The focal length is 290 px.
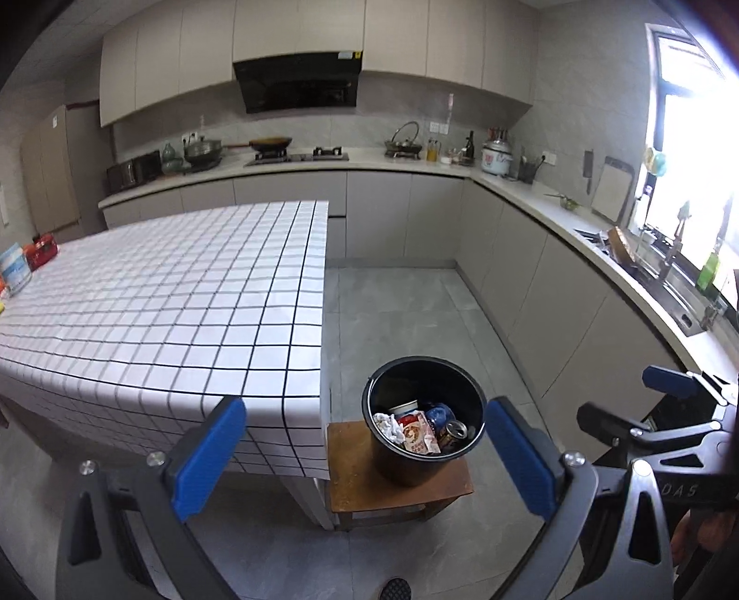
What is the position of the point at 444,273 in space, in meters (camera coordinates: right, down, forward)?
(0.594, -0.216, 2.210)

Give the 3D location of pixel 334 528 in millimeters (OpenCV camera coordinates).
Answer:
(-115, 785, 751)

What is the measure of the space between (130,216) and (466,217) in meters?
2.587

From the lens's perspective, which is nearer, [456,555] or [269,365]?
[269,365]

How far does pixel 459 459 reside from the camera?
0.623m

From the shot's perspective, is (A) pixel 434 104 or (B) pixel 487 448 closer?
(B) pixel 487 448

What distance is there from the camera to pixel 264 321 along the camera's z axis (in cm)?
36.1

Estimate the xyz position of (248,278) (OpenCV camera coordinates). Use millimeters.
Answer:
(-199, -38, 444)

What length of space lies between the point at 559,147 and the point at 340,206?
1633mm

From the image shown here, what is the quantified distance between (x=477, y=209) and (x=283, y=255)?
1.599 m

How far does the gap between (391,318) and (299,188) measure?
3.405ft

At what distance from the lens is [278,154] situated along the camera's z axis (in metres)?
1.843

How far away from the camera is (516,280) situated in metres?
1.395

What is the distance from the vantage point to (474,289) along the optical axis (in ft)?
6.283

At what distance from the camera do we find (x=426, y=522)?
0.801 meters

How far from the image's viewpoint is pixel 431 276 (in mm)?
2143

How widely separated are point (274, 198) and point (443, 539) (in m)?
2.073

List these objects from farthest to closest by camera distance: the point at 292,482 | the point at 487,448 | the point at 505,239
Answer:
the point at 505,239 → the point at 487,448 → the point at 292,482

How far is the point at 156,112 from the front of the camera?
156.3cm

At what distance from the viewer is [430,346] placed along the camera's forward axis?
1555mm

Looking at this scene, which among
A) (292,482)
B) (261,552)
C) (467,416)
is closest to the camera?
(292,482)

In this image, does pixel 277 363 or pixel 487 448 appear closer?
pixel 277 363

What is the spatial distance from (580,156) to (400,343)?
5.563ft
